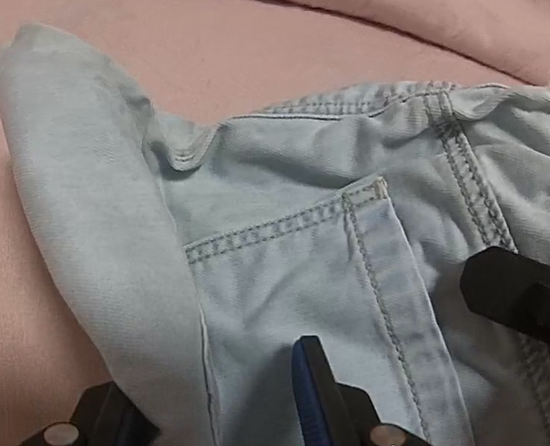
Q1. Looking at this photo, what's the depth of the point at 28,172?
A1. 103 millimeters.

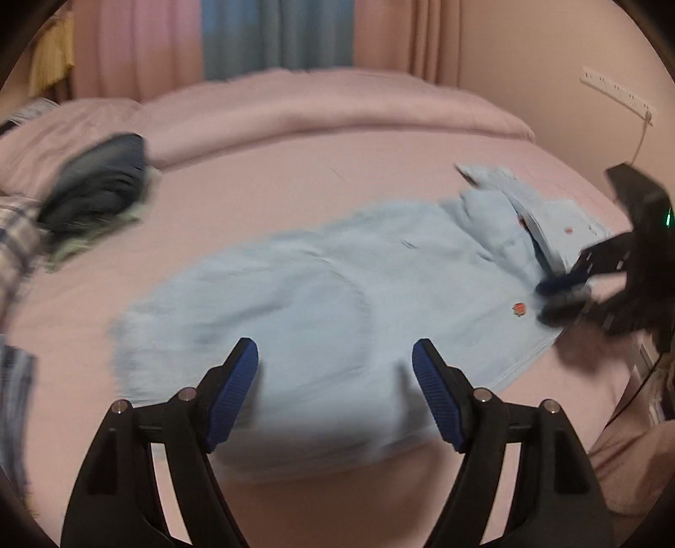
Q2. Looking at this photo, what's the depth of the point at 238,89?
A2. 725 millimeters.

